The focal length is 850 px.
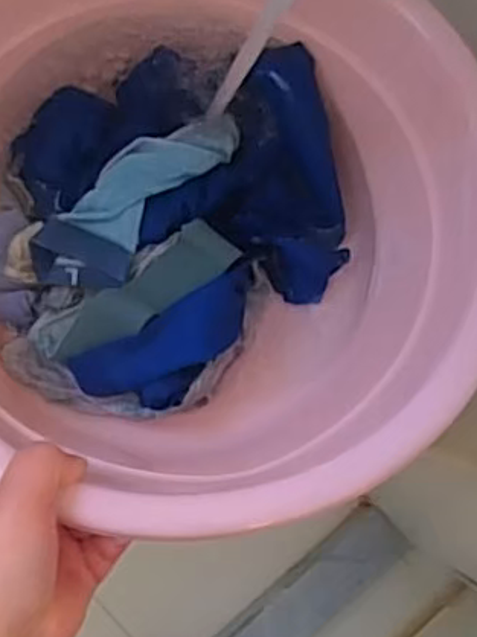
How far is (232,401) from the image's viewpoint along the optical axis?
529mm

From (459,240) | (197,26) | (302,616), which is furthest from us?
(302,616)

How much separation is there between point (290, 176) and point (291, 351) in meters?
0.109

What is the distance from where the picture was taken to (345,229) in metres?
0.555

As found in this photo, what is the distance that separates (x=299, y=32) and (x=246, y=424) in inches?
9.40

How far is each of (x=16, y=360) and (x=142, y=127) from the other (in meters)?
0.159

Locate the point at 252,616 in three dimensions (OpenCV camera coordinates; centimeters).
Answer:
(1.6, 34.5, 97.2)

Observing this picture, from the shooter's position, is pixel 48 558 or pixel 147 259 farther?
pixel 147 259

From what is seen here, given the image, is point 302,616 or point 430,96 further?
point 302,616

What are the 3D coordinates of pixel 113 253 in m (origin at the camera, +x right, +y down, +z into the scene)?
(-0.072, -0.037, 0.489)

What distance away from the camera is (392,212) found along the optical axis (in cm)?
53.1

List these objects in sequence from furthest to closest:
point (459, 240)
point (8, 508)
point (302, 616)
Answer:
point (302, 616) → point (459, 240) → point (8, 508)

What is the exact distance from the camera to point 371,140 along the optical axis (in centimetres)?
53.9

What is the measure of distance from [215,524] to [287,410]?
0.149m

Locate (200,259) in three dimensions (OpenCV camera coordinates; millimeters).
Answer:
(-22, -33, 492)

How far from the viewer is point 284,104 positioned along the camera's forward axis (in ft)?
1.752

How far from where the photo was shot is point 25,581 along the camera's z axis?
0.340m

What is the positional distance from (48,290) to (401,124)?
0.226 meters

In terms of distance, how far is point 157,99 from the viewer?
525 millimetres

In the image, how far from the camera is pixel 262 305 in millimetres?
550

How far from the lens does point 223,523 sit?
39.6cm

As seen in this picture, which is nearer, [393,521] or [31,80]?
[31,80]

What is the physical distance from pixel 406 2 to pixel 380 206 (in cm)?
11.7
